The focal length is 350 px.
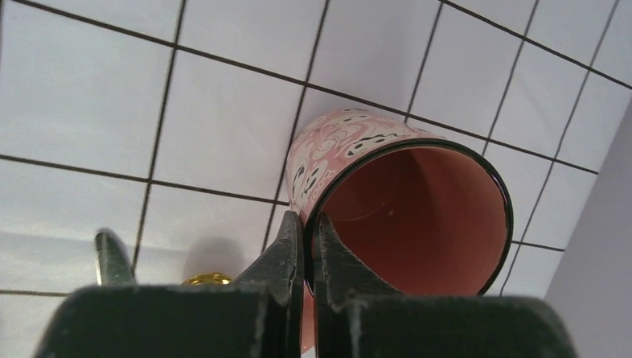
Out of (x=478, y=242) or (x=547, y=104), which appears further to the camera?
(x=547, y=104)

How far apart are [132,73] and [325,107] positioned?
119 millimetres

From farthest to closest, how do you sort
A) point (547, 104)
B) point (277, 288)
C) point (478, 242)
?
point (547, 104)
point (478, 242)
point (277, 288)

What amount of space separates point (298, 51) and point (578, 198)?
1.027ft

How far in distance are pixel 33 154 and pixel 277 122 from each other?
0.458 feet

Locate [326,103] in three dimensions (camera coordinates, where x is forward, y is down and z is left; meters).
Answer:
(0.236, -0.051, -0.007)

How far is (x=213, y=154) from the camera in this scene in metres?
0.221

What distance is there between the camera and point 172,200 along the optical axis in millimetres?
221

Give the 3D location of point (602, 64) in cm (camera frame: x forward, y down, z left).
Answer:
(30.6, -10.1, -25.5)

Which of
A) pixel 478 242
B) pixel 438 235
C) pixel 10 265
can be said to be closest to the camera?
pixel 478 242

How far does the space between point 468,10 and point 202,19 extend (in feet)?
0.613

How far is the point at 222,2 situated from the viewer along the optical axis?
0.657ft

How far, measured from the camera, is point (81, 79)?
0.618 ft

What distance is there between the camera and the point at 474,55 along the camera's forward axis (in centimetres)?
26.3

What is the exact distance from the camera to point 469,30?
0.839ft

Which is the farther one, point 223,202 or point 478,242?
point 223,202

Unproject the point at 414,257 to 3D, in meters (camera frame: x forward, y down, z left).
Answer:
(0.177, 0.040, -0.050)

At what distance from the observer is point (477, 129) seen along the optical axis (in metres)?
0.281

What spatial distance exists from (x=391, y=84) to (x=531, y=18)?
13.1cm

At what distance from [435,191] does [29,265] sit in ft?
0.784

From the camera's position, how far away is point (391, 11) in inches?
9.19

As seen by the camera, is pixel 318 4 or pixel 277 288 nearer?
pixel 277 288

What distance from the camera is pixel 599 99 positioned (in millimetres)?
316
